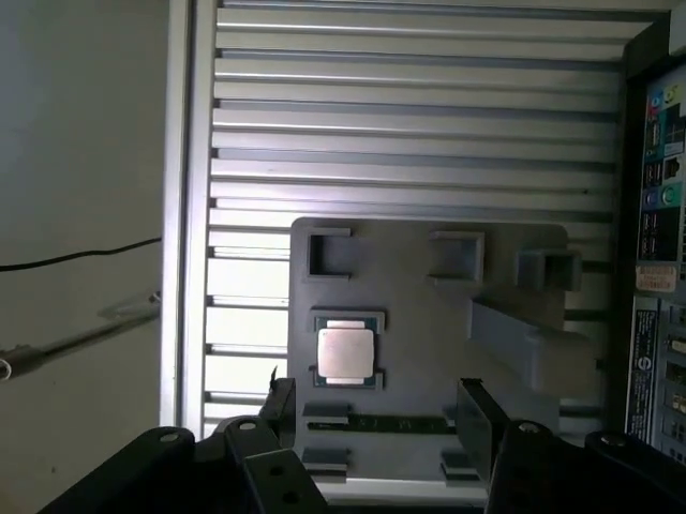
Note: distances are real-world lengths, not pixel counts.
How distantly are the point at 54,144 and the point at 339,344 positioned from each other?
1.257 metres

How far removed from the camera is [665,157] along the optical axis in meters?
0.290

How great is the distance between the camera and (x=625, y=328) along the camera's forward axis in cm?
32.1

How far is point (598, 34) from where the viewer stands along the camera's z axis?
12.94 inches

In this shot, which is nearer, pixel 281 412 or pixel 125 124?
pixel 281 412

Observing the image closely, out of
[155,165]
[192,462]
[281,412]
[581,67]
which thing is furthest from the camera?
[155,165]

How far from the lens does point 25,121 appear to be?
1187mm

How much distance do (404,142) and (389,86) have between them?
46mm

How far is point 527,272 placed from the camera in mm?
314

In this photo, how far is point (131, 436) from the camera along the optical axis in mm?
1201

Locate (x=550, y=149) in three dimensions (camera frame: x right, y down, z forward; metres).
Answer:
(0.163, -0.089, 0.333)

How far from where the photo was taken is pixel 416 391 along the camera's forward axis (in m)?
0.336

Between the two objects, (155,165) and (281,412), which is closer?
(281,412)

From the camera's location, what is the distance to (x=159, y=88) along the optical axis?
117.0 centimetres

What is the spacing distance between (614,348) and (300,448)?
0.844ft

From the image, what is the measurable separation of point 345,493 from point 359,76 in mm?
339

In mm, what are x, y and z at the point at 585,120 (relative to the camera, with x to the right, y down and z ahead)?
(191, -112, 332)

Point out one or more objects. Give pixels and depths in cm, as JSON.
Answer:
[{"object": "cpu", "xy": [345, 354], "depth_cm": 32.1}]
